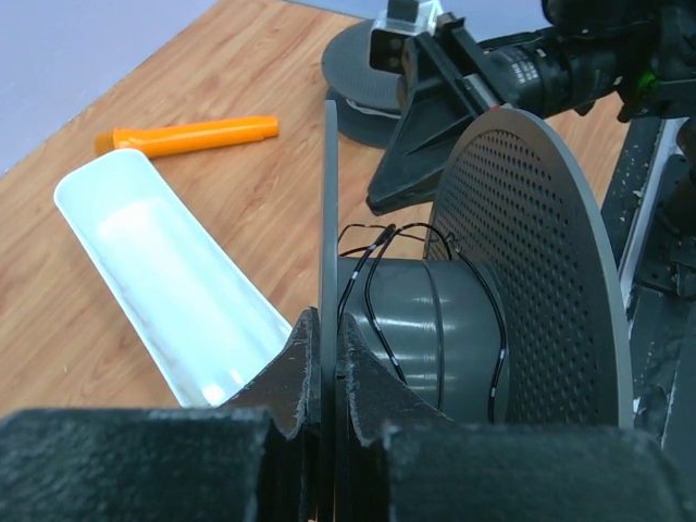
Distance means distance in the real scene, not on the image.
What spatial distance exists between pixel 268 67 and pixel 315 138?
0.599 ft

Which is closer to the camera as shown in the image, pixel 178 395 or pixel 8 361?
pixel 178 395

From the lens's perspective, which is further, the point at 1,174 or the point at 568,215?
the point at 1,174

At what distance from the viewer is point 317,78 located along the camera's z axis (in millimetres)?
698

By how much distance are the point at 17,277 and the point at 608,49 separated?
0.61 m

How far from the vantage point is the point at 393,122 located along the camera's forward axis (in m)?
0.63

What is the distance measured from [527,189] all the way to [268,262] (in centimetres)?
39.4

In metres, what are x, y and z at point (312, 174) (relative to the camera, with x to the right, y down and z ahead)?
(-0.045, -0.108, 0.588)

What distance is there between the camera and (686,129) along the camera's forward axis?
0.43 metres

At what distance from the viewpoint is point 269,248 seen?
0.53m

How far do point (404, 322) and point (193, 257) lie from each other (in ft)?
1.32

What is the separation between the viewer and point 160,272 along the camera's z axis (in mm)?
512

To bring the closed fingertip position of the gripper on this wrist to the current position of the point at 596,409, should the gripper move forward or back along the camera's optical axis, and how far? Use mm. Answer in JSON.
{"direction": "back", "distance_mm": 39}

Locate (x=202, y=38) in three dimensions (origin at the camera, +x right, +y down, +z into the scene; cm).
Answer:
(-24.3, -37.1, 77.5)

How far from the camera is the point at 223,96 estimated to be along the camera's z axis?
2.253 ft

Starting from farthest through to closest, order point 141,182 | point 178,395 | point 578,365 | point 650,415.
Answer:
1. point 141,182
2. point 650,415
3. point 178,395
4. point 578,365

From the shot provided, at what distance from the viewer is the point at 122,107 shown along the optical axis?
683mm

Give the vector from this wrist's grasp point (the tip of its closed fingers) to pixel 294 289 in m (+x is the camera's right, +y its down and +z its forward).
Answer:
(-0.051, 0.012, 0.345)

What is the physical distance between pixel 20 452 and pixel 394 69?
0.39m

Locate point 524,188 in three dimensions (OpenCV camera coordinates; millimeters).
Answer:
(56, -23, 152)

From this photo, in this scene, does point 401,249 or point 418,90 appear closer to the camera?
point 418,90

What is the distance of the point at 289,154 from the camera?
610mm

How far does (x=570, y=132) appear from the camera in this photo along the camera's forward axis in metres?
0.61

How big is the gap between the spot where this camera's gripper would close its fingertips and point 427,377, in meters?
0.04

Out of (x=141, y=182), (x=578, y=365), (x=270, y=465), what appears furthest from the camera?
(x=141, y=182)

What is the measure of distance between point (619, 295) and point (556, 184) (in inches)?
1.51

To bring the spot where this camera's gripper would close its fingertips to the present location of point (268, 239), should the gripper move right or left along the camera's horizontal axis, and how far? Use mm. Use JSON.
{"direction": "left", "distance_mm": 85}
